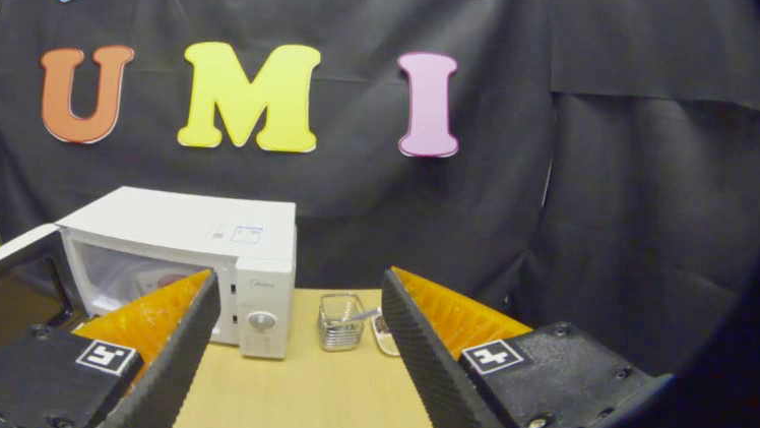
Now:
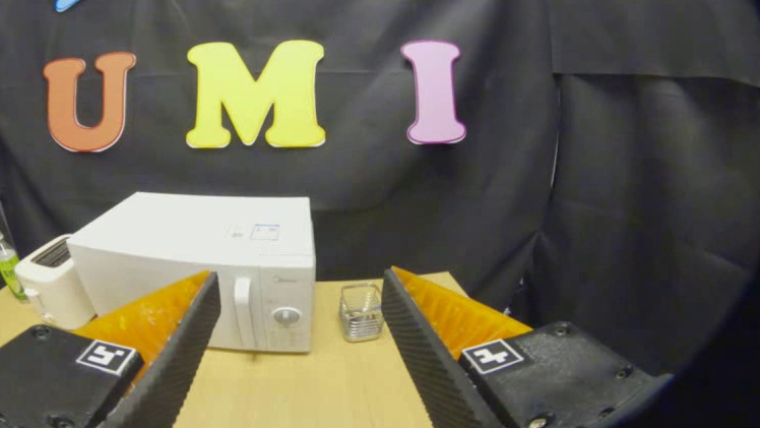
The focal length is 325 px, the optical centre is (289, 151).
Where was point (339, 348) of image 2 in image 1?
[315, 356]
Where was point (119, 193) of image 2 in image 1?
[105, 186]
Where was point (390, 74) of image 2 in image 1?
[385, 84]
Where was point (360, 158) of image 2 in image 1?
[349, 166]
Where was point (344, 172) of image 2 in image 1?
[333, 179]
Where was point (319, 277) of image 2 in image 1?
[298, 283]
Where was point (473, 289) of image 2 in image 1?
hidden
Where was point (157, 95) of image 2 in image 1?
[152, 90]
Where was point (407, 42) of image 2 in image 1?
[405, 53]
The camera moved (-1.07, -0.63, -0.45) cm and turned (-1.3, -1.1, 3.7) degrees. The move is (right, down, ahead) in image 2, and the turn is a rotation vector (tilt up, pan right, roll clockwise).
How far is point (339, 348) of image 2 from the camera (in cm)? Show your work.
Match in image 1: (315, 356)
Lens distortion: too large to triangulate
Depth ≈ 49.5 cm
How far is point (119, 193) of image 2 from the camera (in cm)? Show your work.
Match in image 1: (105, 186)
Lens distortion: too large to triangulate
Depth ≈ 78.2 cm
